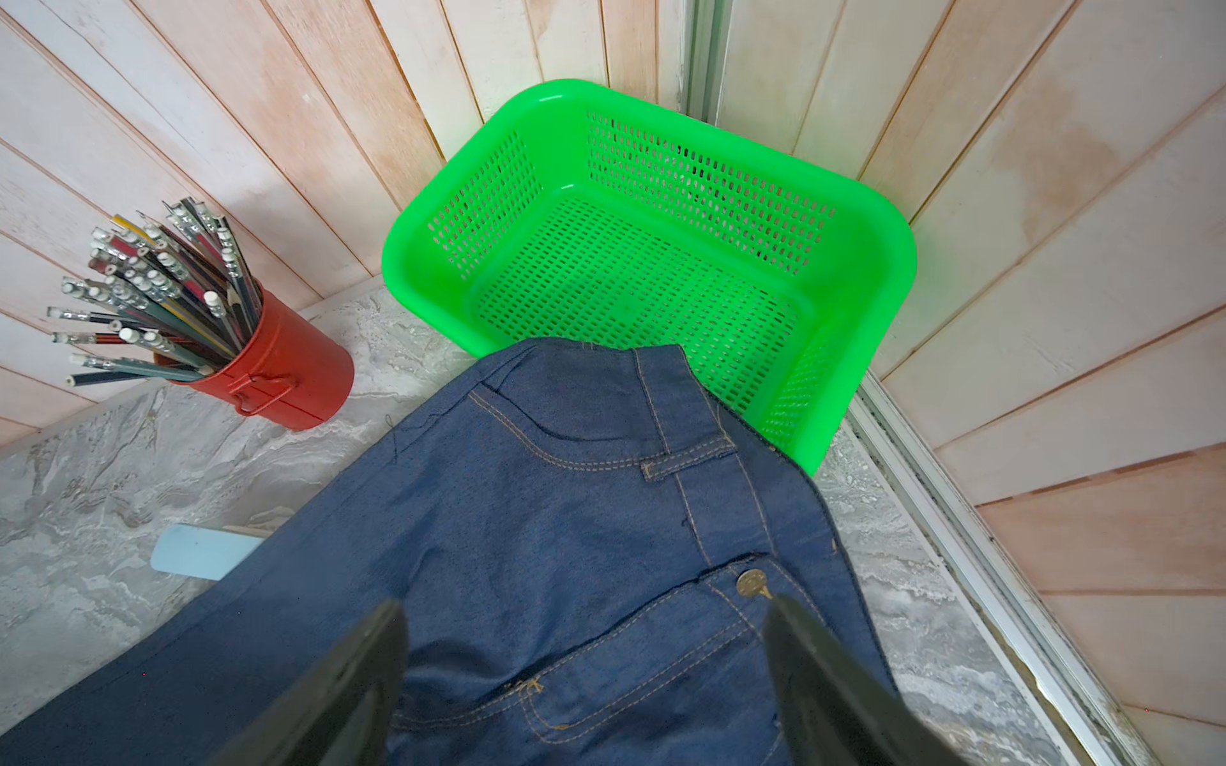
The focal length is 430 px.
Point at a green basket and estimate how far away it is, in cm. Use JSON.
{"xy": [882, 266], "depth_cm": 30.6}
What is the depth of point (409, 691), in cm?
29.7
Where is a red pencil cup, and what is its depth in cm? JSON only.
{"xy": [292, 378], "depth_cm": 37.3}
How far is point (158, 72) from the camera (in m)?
0.31
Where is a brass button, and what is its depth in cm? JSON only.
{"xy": [751, 582], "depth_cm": 26.4}
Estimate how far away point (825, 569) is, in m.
0.26
